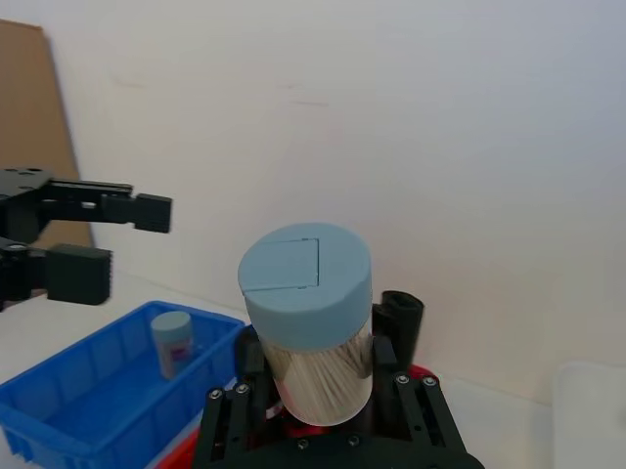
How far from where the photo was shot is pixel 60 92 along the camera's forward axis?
76.3 cm

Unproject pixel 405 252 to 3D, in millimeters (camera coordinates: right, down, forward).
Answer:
(121, 23, 497)

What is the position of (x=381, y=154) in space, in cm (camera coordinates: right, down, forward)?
(8.7, -9.9, 47.7)

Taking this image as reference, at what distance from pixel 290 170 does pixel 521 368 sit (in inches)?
15.37

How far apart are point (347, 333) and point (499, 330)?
0.397 meters

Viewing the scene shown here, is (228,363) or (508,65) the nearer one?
(508,65)

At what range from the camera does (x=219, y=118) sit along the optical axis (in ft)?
1.937

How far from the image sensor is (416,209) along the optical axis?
474 mm

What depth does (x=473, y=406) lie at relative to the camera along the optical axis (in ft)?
1.504

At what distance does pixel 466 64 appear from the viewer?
403 millimetres

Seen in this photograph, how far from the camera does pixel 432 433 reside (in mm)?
125

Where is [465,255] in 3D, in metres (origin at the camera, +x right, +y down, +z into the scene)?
(0.184, 0.024, 0.459)

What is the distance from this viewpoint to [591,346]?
16.33 inches

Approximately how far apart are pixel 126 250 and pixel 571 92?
2.647 ft

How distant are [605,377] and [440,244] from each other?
203 mm

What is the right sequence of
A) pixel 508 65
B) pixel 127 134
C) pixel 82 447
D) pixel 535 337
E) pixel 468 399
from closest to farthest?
1. pixel 82 447
2. pixel 508 65
3. pixel 535 337
4. pixel 468 399
5. pixel 127 134

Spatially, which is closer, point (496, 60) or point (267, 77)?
point (496, 60)

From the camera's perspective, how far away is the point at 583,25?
347 millimetres

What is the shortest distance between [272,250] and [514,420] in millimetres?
435

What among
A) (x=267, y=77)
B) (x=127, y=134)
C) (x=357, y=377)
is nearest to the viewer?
(x=357, y=377)

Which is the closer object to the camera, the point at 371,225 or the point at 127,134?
the point at 371,225

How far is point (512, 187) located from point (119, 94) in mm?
654

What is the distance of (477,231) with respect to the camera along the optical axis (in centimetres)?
44.3
